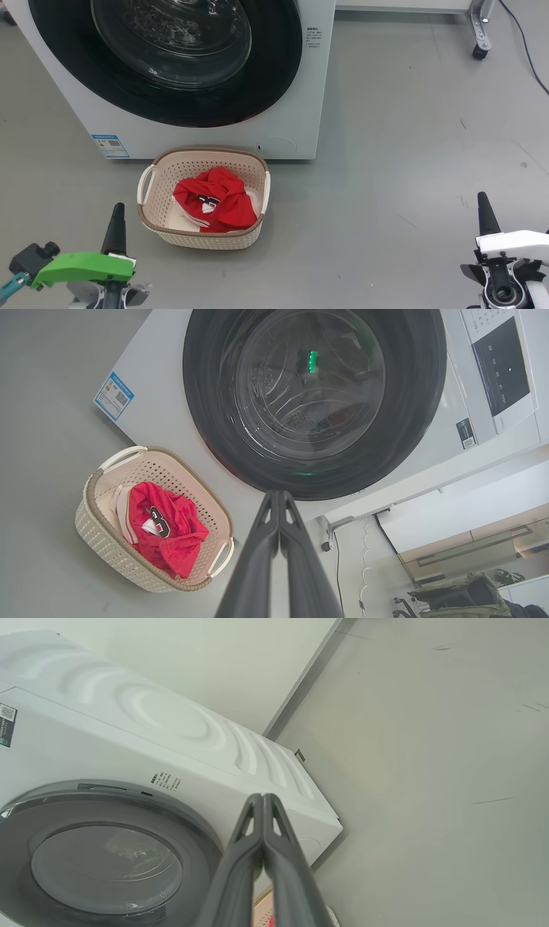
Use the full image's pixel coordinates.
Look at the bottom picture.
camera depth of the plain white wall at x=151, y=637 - 891 millimetres.
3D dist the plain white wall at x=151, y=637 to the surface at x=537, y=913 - 1115 millimetres.
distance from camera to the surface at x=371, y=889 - 552 millimetres.
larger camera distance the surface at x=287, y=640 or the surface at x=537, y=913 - The surface at x=287, y=640.
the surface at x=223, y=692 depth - 1031 millimetres.
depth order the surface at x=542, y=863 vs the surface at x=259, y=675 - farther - The surface at x=259, y=675.
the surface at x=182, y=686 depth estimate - 980 millimetres.
